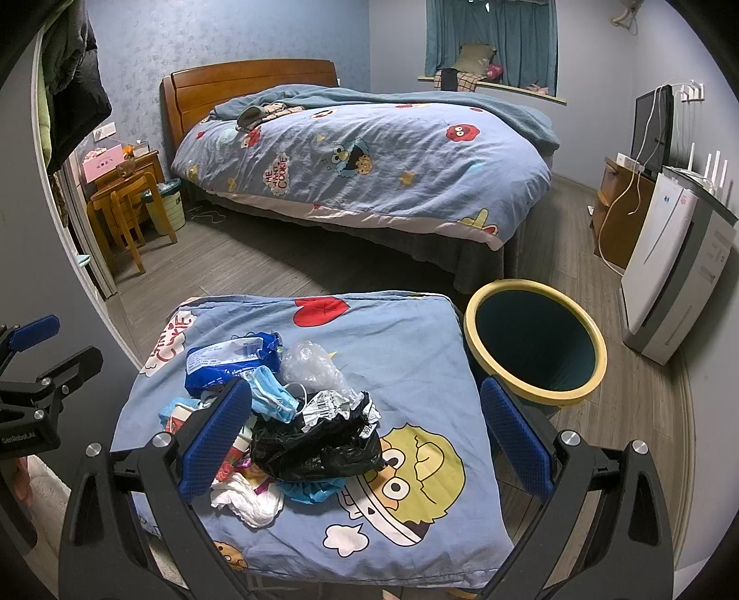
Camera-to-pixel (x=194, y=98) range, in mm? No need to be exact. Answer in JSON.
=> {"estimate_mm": 1352}
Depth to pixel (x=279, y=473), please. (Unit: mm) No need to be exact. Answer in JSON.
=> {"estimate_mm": 229}
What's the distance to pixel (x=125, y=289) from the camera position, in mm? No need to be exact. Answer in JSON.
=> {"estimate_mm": 947}
